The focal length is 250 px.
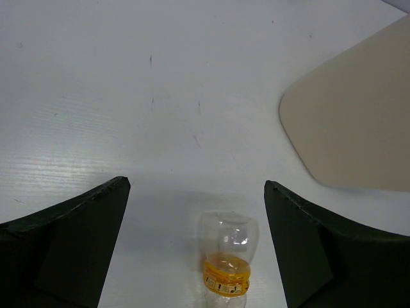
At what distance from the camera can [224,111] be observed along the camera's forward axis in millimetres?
361

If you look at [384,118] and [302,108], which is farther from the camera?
[302,108]

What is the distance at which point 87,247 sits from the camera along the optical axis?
10.1 cm

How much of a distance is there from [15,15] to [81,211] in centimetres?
29.5

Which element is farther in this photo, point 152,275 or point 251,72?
point 251,72

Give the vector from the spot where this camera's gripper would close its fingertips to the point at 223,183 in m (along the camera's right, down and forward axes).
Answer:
(0.031, 0.020, 0.199)

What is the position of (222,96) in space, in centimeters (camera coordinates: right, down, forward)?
(2.5, -8.6, 36.3)

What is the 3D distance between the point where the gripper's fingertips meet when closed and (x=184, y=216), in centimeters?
18.4

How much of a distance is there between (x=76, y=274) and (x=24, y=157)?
224 mm

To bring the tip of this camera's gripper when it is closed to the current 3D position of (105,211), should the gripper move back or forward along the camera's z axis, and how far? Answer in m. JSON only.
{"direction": "back", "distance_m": 0.031}

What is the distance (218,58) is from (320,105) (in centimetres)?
15.7

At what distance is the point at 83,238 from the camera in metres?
0.098

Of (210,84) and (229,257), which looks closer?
(229,257)

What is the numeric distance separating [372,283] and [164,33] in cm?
35.4

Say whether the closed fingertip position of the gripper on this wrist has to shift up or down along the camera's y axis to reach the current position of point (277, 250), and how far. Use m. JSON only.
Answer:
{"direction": "down", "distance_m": 0.029}

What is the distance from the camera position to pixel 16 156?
0.260 metres

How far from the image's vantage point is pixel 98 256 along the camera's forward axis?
11.2 centimetres

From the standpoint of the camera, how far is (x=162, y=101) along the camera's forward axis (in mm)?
327

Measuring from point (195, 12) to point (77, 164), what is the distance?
0.264 meters

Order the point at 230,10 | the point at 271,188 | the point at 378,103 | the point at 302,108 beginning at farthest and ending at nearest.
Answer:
the point at 230,10 → the point at 302,108 → the point at 378,103 → the point at 271,188

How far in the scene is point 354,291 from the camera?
0.208ft

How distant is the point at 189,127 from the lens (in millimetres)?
338

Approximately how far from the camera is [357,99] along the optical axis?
0.271m

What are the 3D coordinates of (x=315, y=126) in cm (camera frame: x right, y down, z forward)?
(15.0, -4.0, 33.9)

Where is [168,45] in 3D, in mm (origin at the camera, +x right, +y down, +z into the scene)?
(-49, -149, 339)

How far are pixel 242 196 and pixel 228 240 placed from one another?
64mm

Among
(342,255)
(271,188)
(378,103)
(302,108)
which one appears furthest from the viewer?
(302,108)
